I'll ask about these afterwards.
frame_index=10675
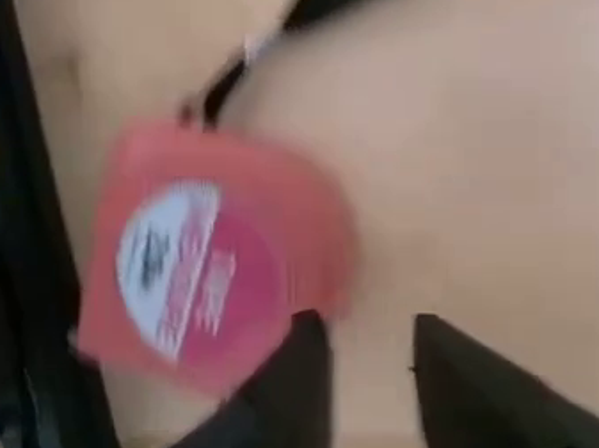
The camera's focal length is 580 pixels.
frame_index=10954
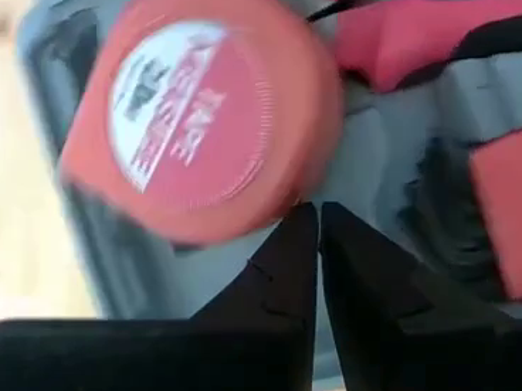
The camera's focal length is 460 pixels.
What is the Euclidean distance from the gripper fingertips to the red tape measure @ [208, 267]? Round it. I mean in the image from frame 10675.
approx. 4 centimeters
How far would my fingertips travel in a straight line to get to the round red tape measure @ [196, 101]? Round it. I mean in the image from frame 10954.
approx. 4 centimeters
